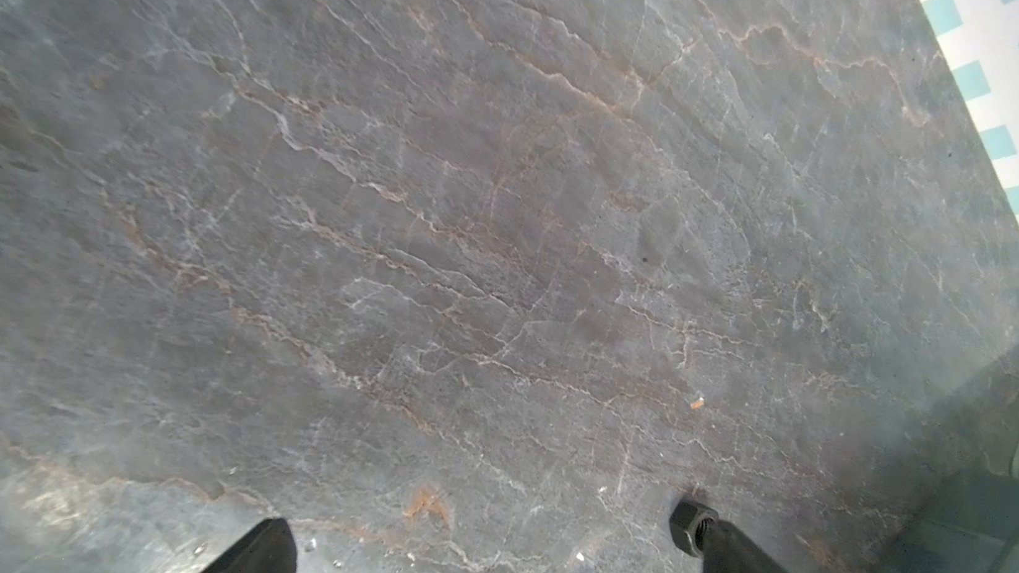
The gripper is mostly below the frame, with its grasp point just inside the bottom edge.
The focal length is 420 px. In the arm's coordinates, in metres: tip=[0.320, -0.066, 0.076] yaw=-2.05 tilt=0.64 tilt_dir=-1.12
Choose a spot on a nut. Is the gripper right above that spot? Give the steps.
Nut: pixel (687, 526)
Where the gripper would land: (420, 462)
Error right in the picture ≈ 0.122 m
Error up in the picture ≈ -0.040 m
Picture right, in the arm's axes = (cos(yaw), sin(yaw)) = (cos(-2.05), sin(-2.05)) = (-0.461, -0.887)
Picture up, in the arm's axes = (-sin(yaw), cos(yaw)) = (0.887, -0.461)
Move = error right × picture right + error up × picture up = 0.122 × (-0.461, -0.887) + (-0.040) × (0.887, -0.461) = (-0.092, -0.090) m
Target = tip + move = (0.320, -0.066) + (-0.092, -0.090) = (0.228, -0.156) m
Distance to move = √((-0.092)² + (-0.090)²) = 0.129 m
Lined up (within 0.02 m)? 0.129 ≥ 0.02, so no
